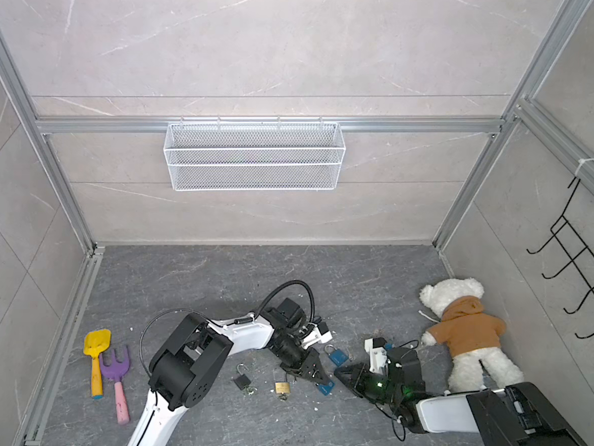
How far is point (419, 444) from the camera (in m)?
0.837
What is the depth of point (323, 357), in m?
0.969
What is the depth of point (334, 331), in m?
1.019
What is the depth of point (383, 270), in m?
1.169
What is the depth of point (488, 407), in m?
0.484
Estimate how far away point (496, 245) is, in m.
1.007
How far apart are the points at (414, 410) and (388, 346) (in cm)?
20.7
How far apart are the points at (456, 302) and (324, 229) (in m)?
0.448
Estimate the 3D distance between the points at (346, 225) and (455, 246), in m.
0.371
